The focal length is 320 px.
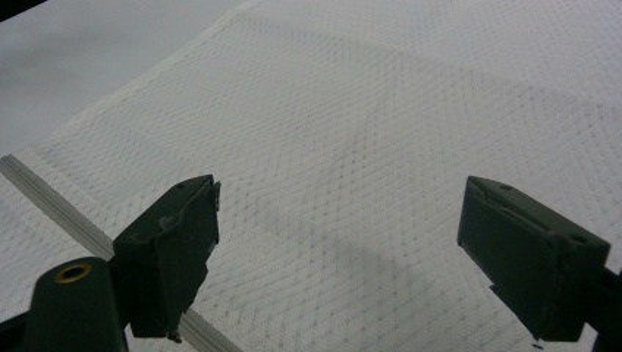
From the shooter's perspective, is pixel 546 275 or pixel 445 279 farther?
pixel 445 279

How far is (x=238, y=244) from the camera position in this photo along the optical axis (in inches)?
6.81

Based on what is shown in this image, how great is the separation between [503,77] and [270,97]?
171 mm

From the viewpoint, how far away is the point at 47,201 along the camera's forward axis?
0.203 m

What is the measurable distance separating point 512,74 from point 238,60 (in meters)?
0.216

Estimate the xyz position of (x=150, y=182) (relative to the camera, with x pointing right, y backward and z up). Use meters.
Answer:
(-0.103, -0.204, -0.005)

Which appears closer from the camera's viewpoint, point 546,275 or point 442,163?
point 546,275

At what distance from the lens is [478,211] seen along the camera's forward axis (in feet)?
0.276

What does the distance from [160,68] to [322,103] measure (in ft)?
0.511

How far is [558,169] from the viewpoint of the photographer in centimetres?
18.0

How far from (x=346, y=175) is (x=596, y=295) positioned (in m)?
0.137

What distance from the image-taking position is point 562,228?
6.7 centimetres

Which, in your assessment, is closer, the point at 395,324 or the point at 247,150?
the point at 395,324

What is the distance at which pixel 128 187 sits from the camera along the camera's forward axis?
0.670ft

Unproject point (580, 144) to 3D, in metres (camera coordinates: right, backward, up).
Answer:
(0.161, -0.189, 0.019)

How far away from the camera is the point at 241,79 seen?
0.851 feet

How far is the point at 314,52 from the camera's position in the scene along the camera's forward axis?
0.893 feet

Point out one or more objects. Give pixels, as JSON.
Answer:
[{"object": "grey band", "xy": [50, 204]}]
